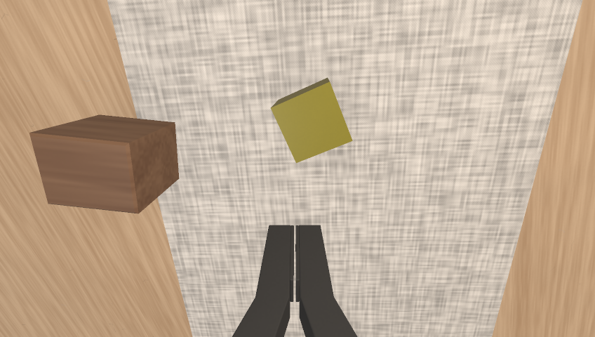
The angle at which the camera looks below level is 69°.
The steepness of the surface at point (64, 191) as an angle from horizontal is 0°.
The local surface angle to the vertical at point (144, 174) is 0°.
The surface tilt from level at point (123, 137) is 90°.
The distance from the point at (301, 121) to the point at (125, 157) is 7.4cm.
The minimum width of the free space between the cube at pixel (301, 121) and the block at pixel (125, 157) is 5.7cm.
